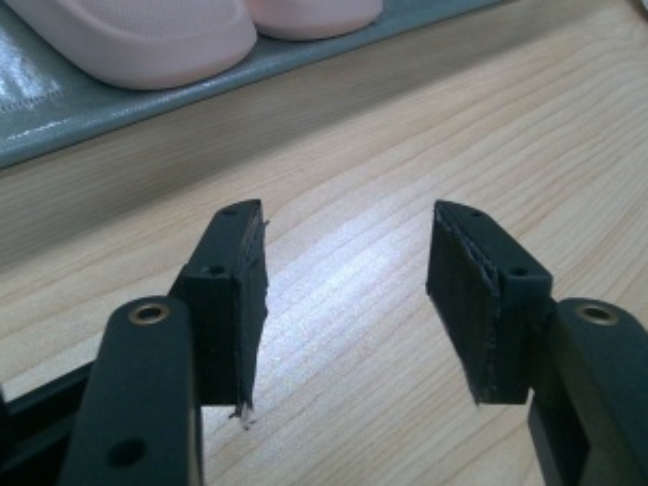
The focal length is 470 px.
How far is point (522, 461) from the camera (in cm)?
16.1
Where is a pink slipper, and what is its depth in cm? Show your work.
Pixel: (146, 37)
Edge pixels: (45, 39), (255, 39)
Size in the image = 255 - 45 = 210 px
Real size: about 9.1 cm
Distance = focal length * real size / size in the image = 470 * 9.1 / 210 = 20.4 cm
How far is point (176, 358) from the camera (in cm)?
6.4
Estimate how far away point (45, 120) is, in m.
0.19
